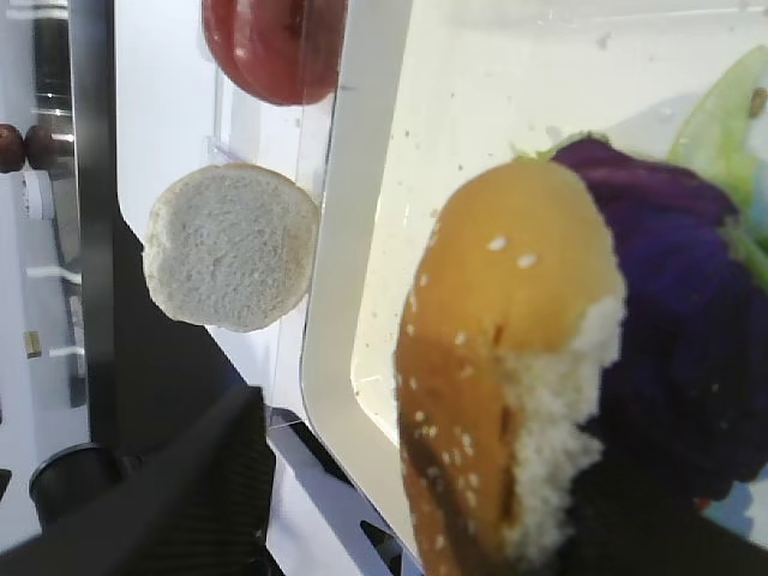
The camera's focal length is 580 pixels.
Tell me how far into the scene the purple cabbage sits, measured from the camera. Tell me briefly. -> 12.2 cm, roughly.
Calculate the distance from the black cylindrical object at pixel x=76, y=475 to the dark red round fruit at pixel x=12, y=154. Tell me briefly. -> About 81.1 cm apart.
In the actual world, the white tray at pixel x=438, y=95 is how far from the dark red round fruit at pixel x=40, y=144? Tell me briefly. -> Approximately 97.3 cm.
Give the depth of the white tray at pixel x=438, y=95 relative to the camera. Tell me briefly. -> It's roughly 22.6 cm from the lens.
